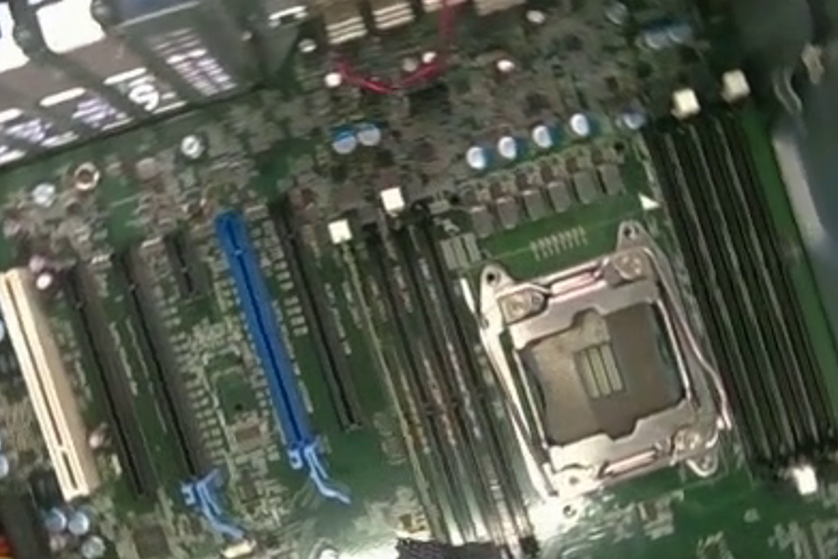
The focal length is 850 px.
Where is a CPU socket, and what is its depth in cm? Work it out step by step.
Pixel: (596, 356)
Opposite edges: (573, 269), (636, 474)
Size in pixels = √((636 − 573)² + (474 − 269)²) = 214 px
True size ≈ 8.2 cm
Depth = focal length × true size ÷ size in pixels = 850 × 8.2 ÷ 214 = 32.6 cm
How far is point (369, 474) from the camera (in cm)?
32.3
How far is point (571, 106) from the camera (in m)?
0.33
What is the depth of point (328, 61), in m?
0.32
